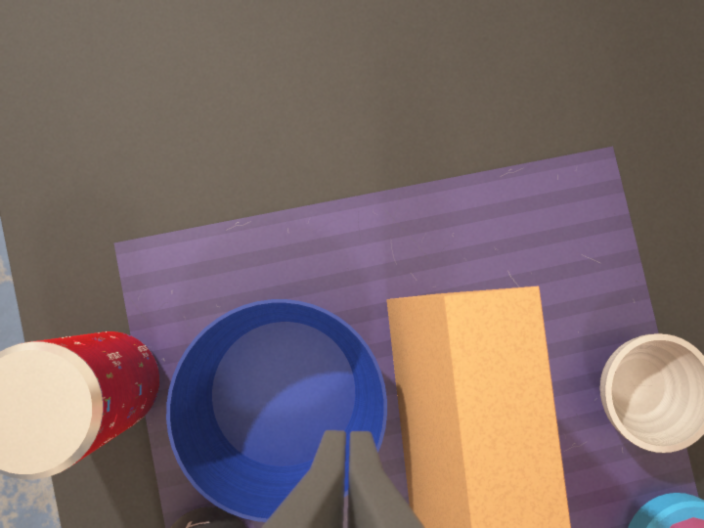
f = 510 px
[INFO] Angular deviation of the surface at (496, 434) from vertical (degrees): 90
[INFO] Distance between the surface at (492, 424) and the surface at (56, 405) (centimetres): 22.8
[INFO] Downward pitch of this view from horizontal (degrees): 84
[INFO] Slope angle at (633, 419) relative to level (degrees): 42
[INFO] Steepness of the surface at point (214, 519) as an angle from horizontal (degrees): 90
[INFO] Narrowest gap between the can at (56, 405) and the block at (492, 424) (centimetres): 17.7
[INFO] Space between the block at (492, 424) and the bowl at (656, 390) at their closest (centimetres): 10.6
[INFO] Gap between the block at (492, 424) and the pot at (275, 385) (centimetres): 1.5
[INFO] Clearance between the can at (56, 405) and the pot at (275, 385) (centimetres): 2.2
